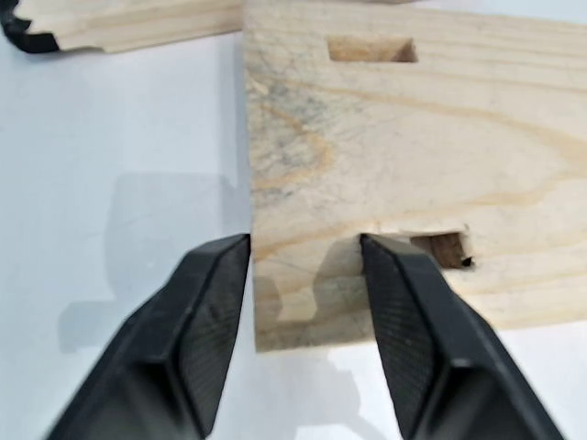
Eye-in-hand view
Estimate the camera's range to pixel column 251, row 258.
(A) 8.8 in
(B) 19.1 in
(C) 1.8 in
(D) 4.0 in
(D)
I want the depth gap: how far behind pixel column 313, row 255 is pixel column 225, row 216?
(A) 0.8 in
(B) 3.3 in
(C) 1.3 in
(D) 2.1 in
(C)
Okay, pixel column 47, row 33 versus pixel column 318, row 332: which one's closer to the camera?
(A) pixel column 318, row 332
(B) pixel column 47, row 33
(A)
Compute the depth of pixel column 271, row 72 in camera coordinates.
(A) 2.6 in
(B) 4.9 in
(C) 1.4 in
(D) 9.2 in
(B)
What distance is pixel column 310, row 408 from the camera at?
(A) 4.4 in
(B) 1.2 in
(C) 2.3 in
(A)
